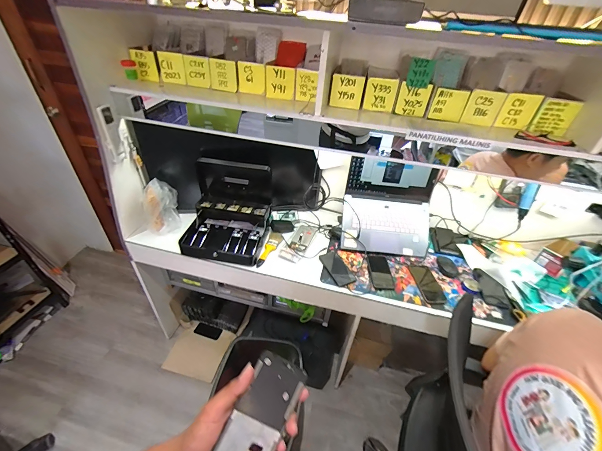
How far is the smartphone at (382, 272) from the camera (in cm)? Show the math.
Opposite edges: (373, 254), (385, 290)
Actual size across the line of sight ≈ 14.6 cm
Apparent size = √((385 - 373)² + (290 - 254)²) = 38 px
Focal length ≈ 270 px
Depth = focal length × actual size / apparent size = 270 × 14.6 / 38 = 103.7 cm
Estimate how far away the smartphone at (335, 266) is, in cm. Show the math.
Opposite edges: (325, 253), (348, 285)
Actual size across the line of sight ≈ 15.3 cm
Apparent size = √((348 - 325)² + (285 - 253)²) = 39 px
Depth = focal length × actual size / apparent size = 270 × 15.3 / 39 = 105.9 cm
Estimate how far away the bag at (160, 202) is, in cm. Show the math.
Opposite edges: (156, 178), (163, 233)
Actual size across the line of sight ≈ 22.7 cm
Apparent size = √((163 - 156)² + (233 - 178)²) = 55 px
Depth = focal length × actual size / apparent size = 270 × 22.7 / 55 = 111.4 cm
